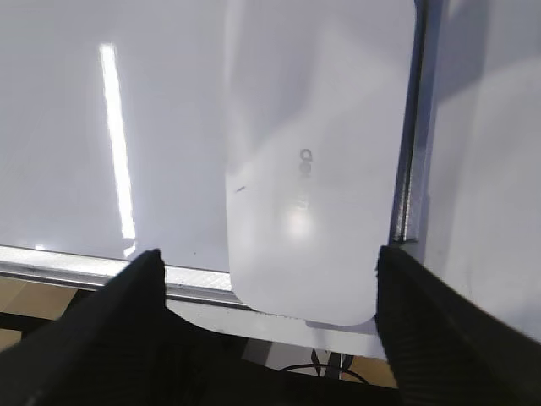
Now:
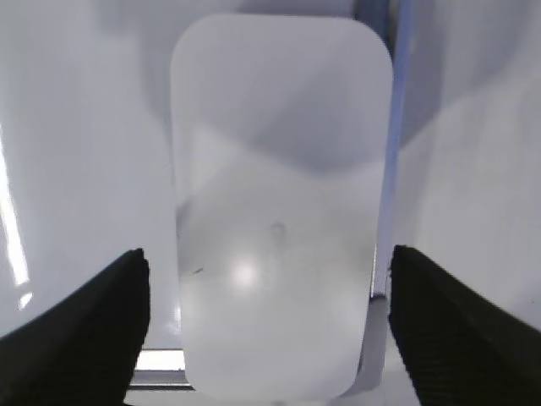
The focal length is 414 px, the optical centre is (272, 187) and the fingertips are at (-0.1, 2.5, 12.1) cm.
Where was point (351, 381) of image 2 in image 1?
[372, 312]
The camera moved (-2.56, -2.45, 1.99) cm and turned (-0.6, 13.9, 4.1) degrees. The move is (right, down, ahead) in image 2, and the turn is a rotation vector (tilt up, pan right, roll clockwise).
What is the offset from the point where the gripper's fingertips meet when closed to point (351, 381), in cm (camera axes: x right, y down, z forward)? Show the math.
Same point in image 1: (372, 312)
Lens distortion: small
Corrected for the turn = (372, 312) rotated by (0.6, -13.9, -4.1) degrees = (278, 300)
Parallax in y = 300 - 381 = -81 px
Pixels from centre = 300 - 187 = 113 px
Depth = (focal length * move down - pixels from centre * move ahead) / parallax = (414 * (-2.45) - 113 * 1.99) / (-81) = (-1014.3 - 224.87) / (-81) = -1239.17 / (-81) = 15.3 cm
Right of the camera = (x - centre x) * depth / focal length = (351 - 272) * 15.3 / 414 = 2.9 cm
Down from the camera = (y - centre y) * depth / focal length = (381 - 187) * 15.3 / 414 = 7.2 cm
Offset = (right, down, depth) - fingertips = (2.9, 7.2, 15.3) - (-0.1, 2.5, 12.1) = (3.0, 4.7, 3.2) cm
Between the fingers? no
